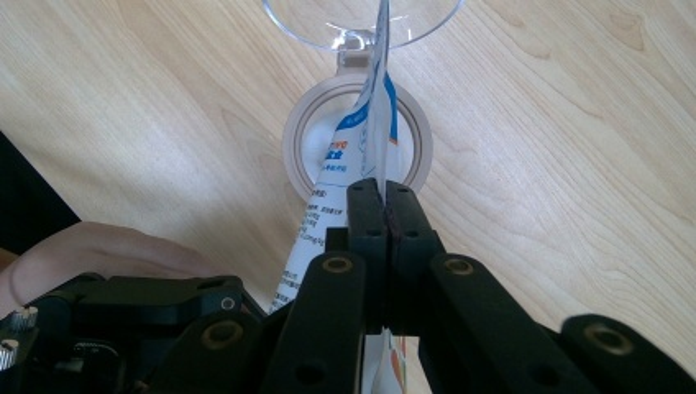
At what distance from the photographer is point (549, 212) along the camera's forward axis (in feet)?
0.931

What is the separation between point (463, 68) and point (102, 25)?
28.4 cm

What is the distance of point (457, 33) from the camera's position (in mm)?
281

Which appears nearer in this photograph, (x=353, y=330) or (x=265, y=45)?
(x=353, y=330)

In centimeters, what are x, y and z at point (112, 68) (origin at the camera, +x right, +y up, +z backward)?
(-18.2, 10.0, -27.5)

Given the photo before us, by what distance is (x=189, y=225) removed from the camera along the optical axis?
27.7 cm

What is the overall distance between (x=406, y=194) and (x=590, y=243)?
0.253 meters

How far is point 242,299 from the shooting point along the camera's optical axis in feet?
0.462

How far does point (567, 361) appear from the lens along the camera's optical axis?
0.050m

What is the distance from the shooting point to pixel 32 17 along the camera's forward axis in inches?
10.75

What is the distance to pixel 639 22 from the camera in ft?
0.932

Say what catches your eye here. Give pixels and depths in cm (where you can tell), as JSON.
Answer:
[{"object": "clear glass cup", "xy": [361, 22]}, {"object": "wooden table", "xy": [560, 133], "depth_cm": 28.3}, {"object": "white ring-shaped lid", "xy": [293, 138]}]

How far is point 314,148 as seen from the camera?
19.0 cm

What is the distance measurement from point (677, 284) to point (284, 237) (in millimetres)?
318

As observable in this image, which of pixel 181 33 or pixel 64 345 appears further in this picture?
pixel 181 33

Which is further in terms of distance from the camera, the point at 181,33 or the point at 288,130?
the point at 181,33

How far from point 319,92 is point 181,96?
5.84 inches

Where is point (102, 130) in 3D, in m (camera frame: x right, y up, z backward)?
(-0.190, 0.051, -0.275)
